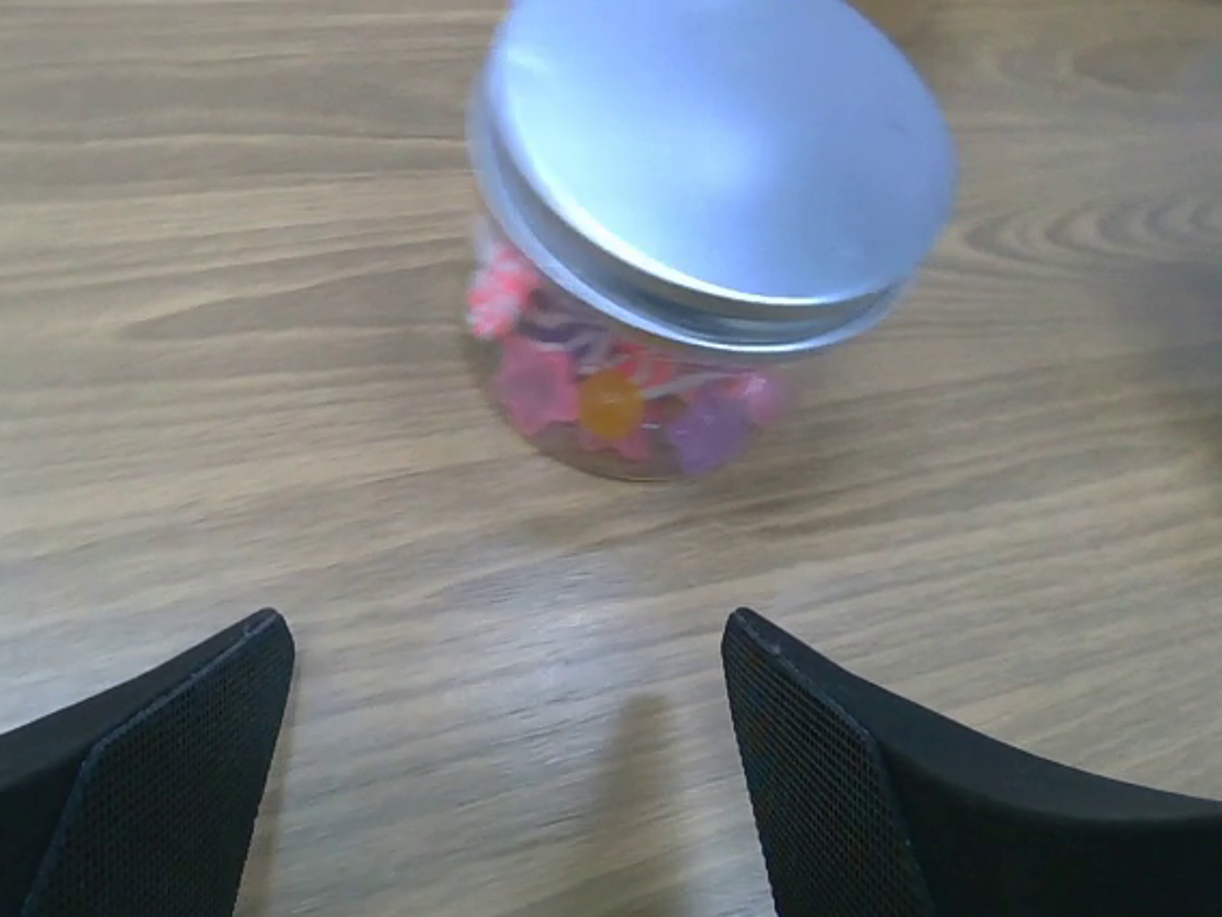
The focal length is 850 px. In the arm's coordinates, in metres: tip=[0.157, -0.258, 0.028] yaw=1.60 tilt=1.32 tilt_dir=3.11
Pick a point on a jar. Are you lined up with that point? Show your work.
Jar: at (717, 177)
Going straight down, the gripper lands at: (487, 662)
Error right in the picture ≈ 0.026 m
Error up in the picture ≈ 0.063 m
Picture right, in the arm's axes = (cos(yaw), sin(yaw)) = (cos(1.60), sin(1.60)) = (-0.029, 1.000)
Picture up, in the arm's axes = (-sin(yaw), cos(yaw)) = (-1.000, -0.029)
Move = error right * picture right + error up * picture up = 0.026 * (-0.029, 1.000) + 0.063 * (-1.000, -0.029) = (-0.064, 0.024) m
New position = tip + move = (0.157, -0.258) + (-0.064, 0.024) = (0.093, -0.234) m
Length of the move = sqrt((-0.064)^2 + 0.024^2) = 0.068 m
Lined up (within 0.02 m)? 0.068 >= 0.02, so no
